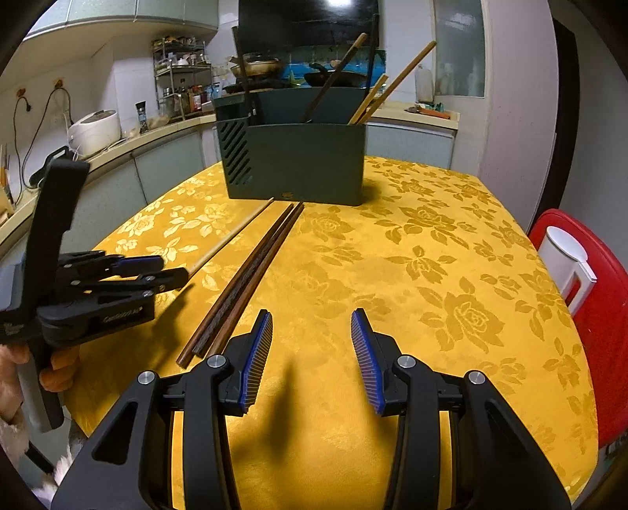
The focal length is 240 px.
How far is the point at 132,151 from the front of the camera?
0.65m

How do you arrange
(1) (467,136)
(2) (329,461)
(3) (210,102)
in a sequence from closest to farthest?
(2) (329,461)
(1) (467,136)
(3) (210,102)

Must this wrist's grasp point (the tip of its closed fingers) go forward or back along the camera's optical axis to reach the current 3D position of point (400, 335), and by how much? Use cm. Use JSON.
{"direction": "forward", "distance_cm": 3.5}

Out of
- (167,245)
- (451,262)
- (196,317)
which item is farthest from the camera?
(167,245)

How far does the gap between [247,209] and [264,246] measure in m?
0.10

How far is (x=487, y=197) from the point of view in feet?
1.22

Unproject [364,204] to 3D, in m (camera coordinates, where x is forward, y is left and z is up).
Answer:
(0.334, -0.074, 0.076)

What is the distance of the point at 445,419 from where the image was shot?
0.11m

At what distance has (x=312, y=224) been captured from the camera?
0.29m

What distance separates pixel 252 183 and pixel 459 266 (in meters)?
0.30

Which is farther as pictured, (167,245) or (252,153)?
(252,153)

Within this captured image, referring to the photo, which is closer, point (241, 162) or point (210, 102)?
point (241, 162)

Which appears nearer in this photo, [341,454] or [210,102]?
[341,454]

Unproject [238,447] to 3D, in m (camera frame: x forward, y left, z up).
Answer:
(0.102, 0.042, -0.109)

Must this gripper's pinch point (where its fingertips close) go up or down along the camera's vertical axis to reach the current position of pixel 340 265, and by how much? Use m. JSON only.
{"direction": "up", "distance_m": 0.029}

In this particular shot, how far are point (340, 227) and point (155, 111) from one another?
4.841ft

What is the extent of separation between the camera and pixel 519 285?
0.19 m

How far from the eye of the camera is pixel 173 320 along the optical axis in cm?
17.6

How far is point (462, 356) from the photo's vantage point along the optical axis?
0.14 meters

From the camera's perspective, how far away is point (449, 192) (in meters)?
0.38

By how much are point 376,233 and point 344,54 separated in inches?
56.74

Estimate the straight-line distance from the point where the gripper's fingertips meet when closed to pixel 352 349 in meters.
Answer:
0.05

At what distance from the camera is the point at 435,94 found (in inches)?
40.44

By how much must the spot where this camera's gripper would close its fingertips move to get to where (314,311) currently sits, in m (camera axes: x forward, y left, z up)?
(0.057, -0.001, -0.006)

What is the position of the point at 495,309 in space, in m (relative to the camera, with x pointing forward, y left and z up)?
(0.172, -0.169, -0.048)

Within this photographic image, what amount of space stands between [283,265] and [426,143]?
0.92 metres

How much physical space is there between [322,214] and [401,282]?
14.5 centimetres
